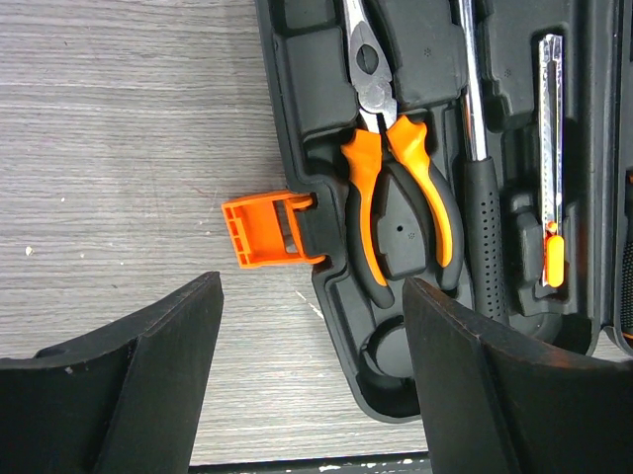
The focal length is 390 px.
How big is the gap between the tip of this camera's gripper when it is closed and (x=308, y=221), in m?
0.036

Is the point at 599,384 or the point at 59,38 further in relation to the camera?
the point at 59,38

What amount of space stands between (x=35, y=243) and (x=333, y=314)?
157 millimetres

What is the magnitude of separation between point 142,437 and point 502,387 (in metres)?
0.074

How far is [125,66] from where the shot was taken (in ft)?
0.582

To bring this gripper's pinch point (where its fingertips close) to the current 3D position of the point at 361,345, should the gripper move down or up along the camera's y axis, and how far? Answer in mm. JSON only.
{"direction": "down", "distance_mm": 40}

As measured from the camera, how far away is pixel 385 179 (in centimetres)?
18.6

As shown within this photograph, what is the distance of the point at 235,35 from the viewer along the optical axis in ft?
0.585

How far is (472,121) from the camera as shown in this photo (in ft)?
0.596

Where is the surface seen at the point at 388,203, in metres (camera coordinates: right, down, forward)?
(0.035, -0.017, 0.189)

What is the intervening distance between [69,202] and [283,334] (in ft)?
0.438

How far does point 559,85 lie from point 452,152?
0.053 m

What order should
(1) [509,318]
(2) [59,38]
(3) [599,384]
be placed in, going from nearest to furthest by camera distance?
(3) [599,384], (2) [59,38], (1) [509,318]

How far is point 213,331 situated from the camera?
13.8 centimetres

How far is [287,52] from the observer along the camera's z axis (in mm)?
158

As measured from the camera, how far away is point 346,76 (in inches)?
6.56

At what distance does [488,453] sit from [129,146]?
0.622 feet

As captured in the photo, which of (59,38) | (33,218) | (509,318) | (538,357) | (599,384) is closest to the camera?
(599,384)

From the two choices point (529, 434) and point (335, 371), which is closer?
point (529, 434)

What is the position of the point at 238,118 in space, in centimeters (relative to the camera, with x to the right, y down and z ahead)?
(-3.8, -5.9, 19.0)

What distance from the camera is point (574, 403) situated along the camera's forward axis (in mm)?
53

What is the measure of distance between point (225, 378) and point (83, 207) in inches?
4.94

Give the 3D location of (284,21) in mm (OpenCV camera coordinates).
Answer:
(-13, -88, 156)

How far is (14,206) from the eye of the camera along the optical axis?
191 mm

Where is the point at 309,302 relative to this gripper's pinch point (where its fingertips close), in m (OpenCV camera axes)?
(-0.002, 0.020, 0.077)

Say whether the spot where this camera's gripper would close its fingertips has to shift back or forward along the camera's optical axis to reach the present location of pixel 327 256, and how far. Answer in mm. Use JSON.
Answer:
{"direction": "forward", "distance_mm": 39}

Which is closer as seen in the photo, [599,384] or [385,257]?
[599,384]
